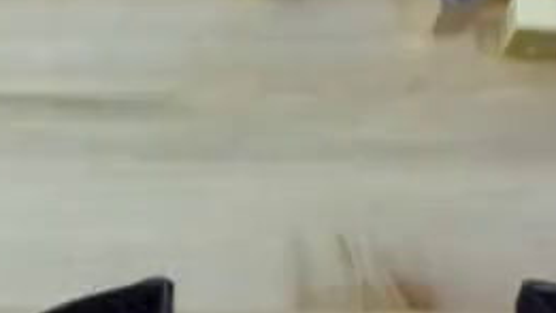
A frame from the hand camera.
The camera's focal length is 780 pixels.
Could you check if the surface at (192, 90) is closer to the camera than 0.9 m? Answer yes or no.
=> yes
Determine whether the surface at (224, 39) is positioned at a distance of less than 1 m from the camera. Answer yes or no.
=> yes
Need to know the nearer one: the surface at (303, 41) or the surface at (358, 220). Reply in plain English.
=> The surface at (358, 220) is closest.
Find the real distance, not the image one, between the surface at (303, 41) and the surface at (69, 288). Reply in plain English.
=> Roughly 0.214 m in a straight line.
